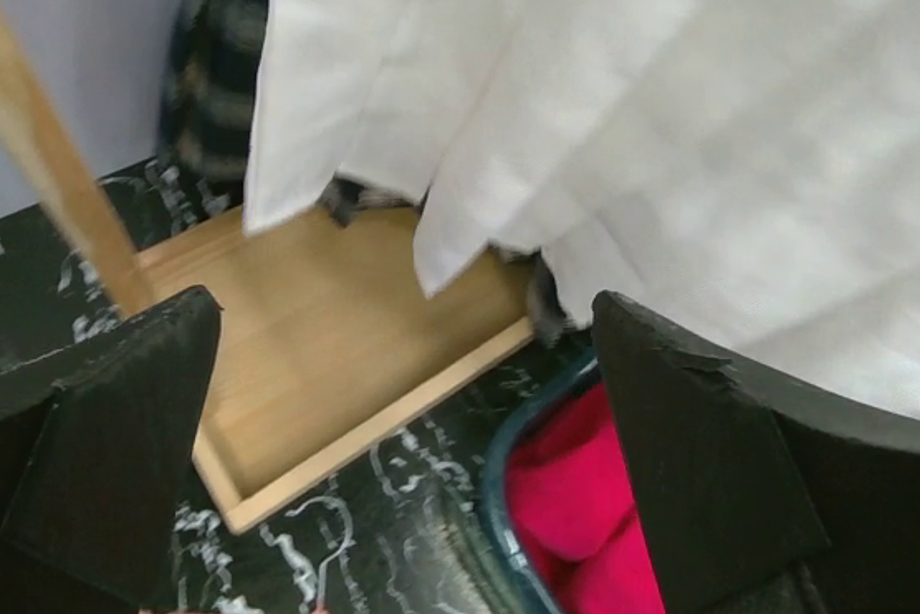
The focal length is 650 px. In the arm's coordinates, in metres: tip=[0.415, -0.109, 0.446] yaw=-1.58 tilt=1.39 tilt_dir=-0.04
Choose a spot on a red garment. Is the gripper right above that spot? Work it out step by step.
Red garment: pixel (570, 497)
Going straight down, the gripper lands at: (339, 520)
Error right in the image ≈ 0.158 m
Error up in the image ≈ 0.007 m
Image right, in the arm's axes = (cos(yaw), sin(yaw)) = (cos(-1.58), sin(-1.58)) = (-0.009, -1.000)
Image up, in the arm's axes = (-sin(yaw), cos(yaw)) = (1.000, -0.009)
Move = error right × image right + error up × image up = 0.158 × (-0.009, -1.000) + 0.007 × (1.000, -0.009) = (0.006, -0.158) m
New position = tip + move = (0.415, -0.109) + (0.006, -0.158) = (0.421, -0.267) m
Length of the move = √(0.006² + (-0.158)²) = 0.158 m
Lined up (within 0.02 m)? 0.158 ≥ 0.02, so no
